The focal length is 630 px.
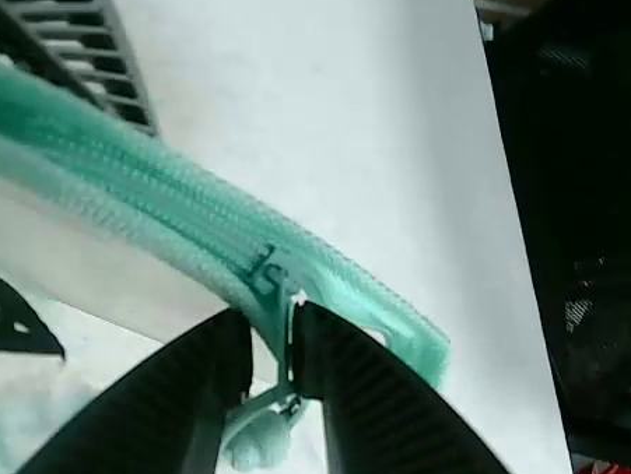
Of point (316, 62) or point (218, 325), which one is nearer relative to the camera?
point (218, 325)

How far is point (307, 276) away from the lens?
13.6 centimetres

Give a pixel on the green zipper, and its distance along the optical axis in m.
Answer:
[139,200], 0.125 m

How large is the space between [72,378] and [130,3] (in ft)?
0.721

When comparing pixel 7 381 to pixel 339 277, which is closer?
pixel 339 277

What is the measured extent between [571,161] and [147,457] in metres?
0.611

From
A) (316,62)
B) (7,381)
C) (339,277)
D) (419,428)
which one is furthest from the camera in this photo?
(316,62)

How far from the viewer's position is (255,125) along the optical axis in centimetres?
41.9

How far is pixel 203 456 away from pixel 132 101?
7.3 centimetres

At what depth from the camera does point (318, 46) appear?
1.507 ft

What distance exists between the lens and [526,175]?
2.105ft

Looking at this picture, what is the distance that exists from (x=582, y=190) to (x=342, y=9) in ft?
1.005

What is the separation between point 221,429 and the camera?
0.378ft

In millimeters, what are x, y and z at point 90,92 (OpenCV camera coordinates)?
(-46, -29, 129)

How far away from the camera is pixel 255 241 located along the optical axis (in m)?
0.131

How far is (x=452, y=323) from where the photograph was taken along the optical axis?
0.491 metres

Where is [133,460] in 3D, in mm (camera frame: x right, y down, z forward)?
(-26, 32, 90)

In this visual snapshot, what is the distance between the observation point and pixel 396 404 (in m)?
0.105
